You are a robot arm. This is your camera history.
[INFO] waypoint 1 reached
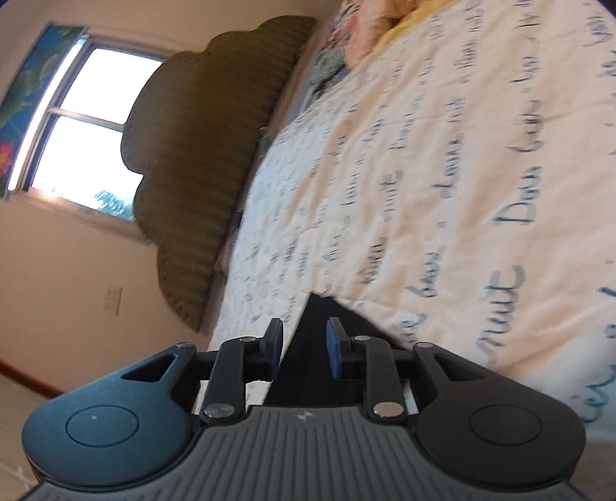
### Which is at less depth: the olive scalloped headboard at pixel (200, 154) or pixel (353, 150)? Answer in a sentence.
It's pixel (353, 150).

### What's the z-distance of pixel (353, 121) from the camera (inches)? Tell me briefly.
Depth: 12.8 inches.

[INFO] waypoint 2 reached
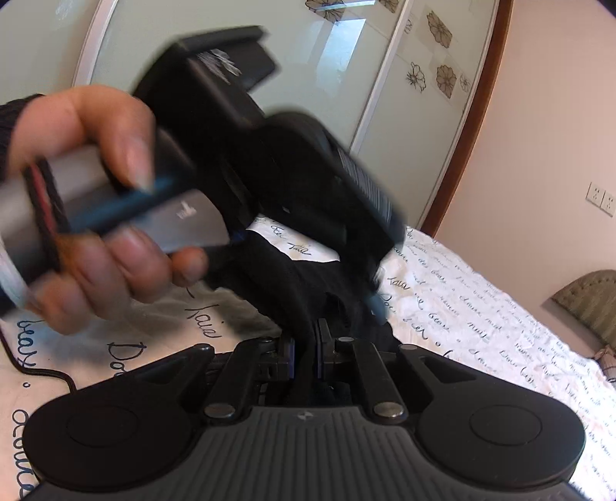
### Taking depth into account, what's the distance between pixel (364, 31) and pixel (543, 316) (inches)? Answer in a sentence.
It's about 54.3 inches.

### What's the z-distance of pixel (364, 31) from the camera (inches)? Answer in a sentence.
It's roughly 24.6 inches from the lens.

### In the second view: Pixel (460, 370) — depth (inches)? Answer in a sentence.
The depth is 2.8 inches.

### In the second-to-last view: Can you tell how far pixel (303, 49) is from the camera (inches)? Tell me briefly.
Approximately 58.4 inches.

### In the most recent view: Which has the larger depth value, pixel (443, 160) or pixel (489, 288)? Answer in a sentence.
It's pixel (443, 160).

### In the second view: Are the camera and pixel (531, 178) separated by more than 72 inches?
no

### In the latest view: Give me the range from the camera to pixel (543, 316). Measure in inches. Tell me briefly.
About 39.5 inches.

